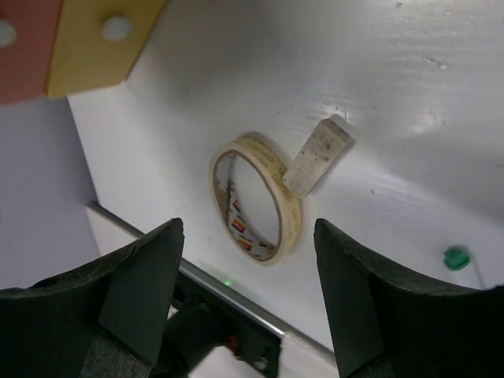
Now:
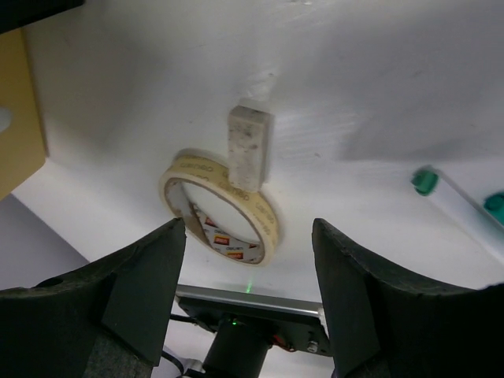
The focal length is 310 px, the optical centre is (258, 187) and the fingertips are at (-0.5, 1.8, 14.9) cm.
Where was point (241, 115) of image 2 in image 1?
[329, 127]
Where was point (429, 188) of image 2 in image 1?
[457, 265]
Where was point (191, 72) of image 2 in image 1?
[306, 71]
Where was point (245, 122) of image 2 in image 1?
[331, 135]
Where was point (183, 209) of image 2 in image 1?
[222, 183]
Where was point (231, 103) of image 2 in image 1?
[324, 114]
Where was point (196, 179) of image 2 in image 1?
[255, 162]
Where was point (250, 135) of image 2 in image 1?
[328, 148]
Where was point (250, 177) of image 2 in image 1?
[305, 183]
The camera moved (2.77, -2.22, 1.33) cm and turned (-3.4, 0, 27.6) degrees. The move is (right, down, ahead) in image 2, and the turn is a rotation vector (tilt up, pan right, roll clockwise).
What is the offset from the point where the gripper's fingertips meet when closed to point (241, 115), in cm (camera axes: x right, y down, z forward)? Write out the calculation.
Match in image 1: (329, 127)
Lens distortion: small
With the camera's turn undone = (329, 127) rotated by (3.4, 0, -27.6) degrees = (289, 82)
Disparity in x = 289 - 241 = 48 px
Pixels from centre = 289 - 258 = 31 px
Depth = (focal length × move right - pixels from centre × move ahead) / disparity = (310 × 2.77 - 31 × 1.33) / 48 = (858.7 - 41.23) / 48 = 817.47 / 48 = 17.0 cm
Right of the camera = (x - centre x) × depth / focal length = (241 - 258) × 17.0 / 310 = -0.9 cm
Down from the camera = (y - centre y) × depth / focal length = (115 - 187) × 17.0 / 310 = -3.9 cm
From the fingertips = (right, down, depth) - fingertips = (-0.9, -3.9, 17.0) - (-0.5, 1.8, 14.9) = (-0.4, -5.7, 2.1) cm
Would the fingertips close on that exact spot? no
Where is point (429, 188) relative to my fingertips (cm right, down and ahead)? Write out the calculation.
Match in image 1: (457, 265)
Lens distortion: small
With the camera's turn undone = (457, 265) rotated by (3.4, 0, -27.6) degrees = (465, 146)
Disparity in y = 146 - 188 = -42 px
Pixels from centre = 146 - 187 = -41 px
Depth = (focal length × move down - pixels from centre × move ahead) / disparity = (310 × (-2.22) - (-41) × 1.33) / (-42) = (-688.2 - (-54.53)) / (-42) = -633.67 / (-42) = 15.1 cm
Right of the camera = (x - centre x) × depth / focal length = (429 - 258) × 15.1 / 310 = 8.3 cm
Down from the camera = (y - centre y) × depth / focal length = (188 - 187) × 15.1 / 310 = 0.0 cm
From the fingertips = (right, down, depth) - fingertips = (8.3, 0.0, 15.1) - (-0.5, 1.8, 14.9) = (8.8, -1.8, 0.2) cm
Would the fingertips close on that exact spot? no
